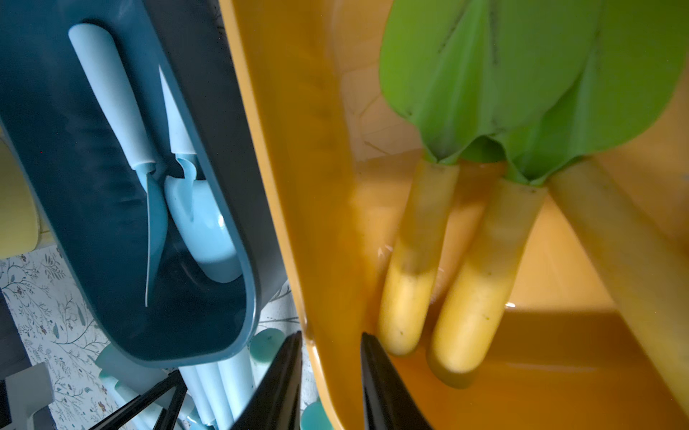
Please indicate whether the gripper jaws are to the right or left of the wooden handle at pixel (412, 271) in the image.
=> left
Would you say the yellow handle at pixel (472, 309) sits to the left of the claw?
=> no
